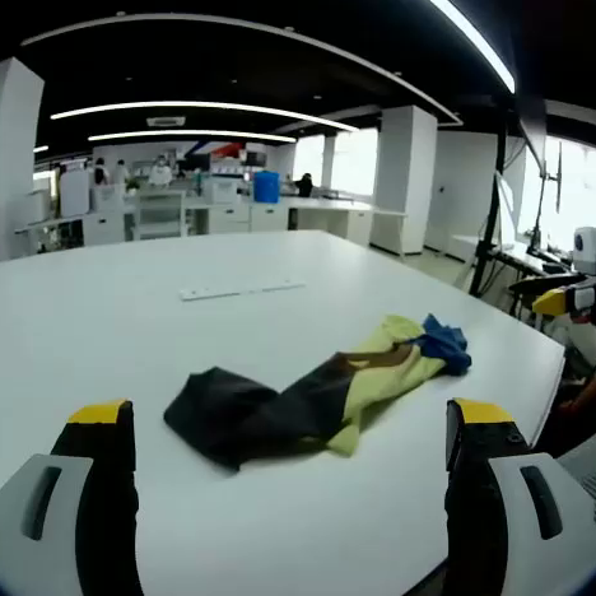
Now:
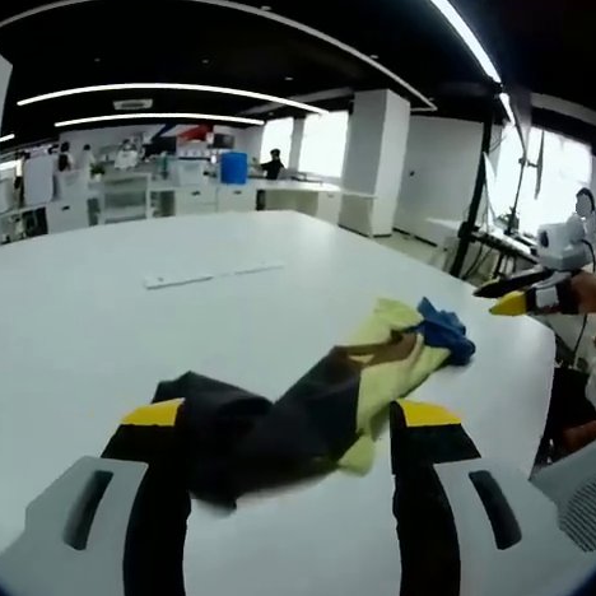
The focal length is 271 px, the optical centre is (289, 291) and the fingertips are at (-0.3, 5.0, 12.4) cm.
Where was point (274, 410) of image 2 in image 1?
[278, 398]
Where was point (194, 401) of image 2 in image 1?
[214, 388]
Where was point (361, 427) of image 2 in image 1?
[348, 417]
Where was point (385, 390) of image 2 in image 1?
[374, 390]
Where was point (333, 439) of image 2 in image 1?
[324, 426]
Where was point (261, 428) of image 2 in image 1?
[265, 412]
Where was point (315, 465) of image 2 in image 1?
[307, 445]
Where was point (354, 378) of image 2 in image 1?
[347, 379]
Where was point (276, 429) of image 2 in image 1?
[278, 414]
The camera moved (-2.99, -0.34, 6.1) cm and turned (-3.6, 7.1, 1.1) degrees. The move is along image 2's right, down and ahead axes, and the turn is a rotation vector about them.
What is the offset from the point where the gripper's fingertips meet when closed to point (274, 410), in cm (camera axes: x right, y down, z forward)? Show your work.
In image 1: (278, 398)
Lens distortion: small
Without the rotation = (278, 398) rotated by (3.6, -7.1, -1.1) degrees = (247, 380)
Disparity in y = 380 - 410 = -30 px
Pixels from centre = 380 - 291 = 89 px
Depth = (focal length · move down - pixels from centre · move ahead) / disparity = (271 · (-0.34) - 89 · 6.1) / (-30) = (-92.14 - 542.9) / (-30) = -635.04 / (-30) = 21.2 cm
Right of the camera ≈ -1.3 cm
Down from the camera ≈ 10.0 cm
From the fingertips = (right, down, depth) - fingertips = (-1.3, 10.0, 21.2) - (-0.3, 5.0, 12.4) = (-1.0, 5.0, 8.8) cm
Between the fingers? no
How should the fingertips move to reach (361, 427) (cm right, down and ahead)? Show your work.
In image 1: (348, 417)
Lens distortion: large, but it mostly cancels out here
Without the rotation = (348, 417) rotated by (3.6, -7.1, -1.1) degrees = (315, 394)
Disparity in x = 315 - 361 = -46 px
Pixels from centre = 315 - 289 = 26 px
Depth = (focal length · move right - pixels from centre · move ahead) / disparity = (271 · (-2.99) - 26 · 6.1) / (-46) = (-810.29 - 158.6) / (-46) = -968.89 / (-46) = 21.1 cm
Right of the camera ≈ 6.3 cm
Down from the camera ≈ 12.0 cm
From the fingertips = (right, down, depth) - fingertips = (6.3, 12.0, 21.1) - (-0.3, 5.0, 12.4) = (6.6, 7.0, 8.7) cm
Between the fingers? no
